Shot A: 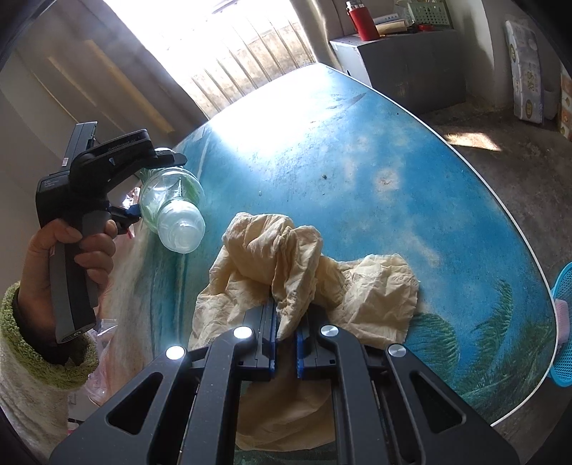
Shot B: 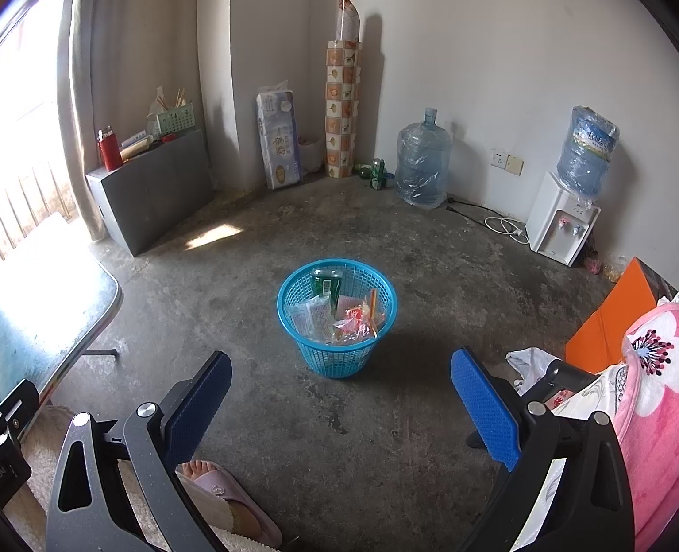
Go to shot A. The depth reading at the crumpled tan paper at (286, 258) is 9.9 centimeters.
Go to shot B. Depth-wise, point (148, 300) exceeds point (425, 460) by 32.2 centimeters.
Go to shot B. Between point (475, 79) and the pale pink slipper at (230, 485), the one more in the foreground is the pale pink slipper at (230, 485).
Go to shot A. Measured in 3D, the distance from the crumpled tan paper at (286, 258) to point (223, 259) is 4.2 centimeters.
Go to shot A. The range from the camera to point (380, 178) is 14.4 centimeters.
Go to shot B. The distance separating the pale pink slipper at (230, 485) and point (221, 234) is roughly 97.7 centimeters.
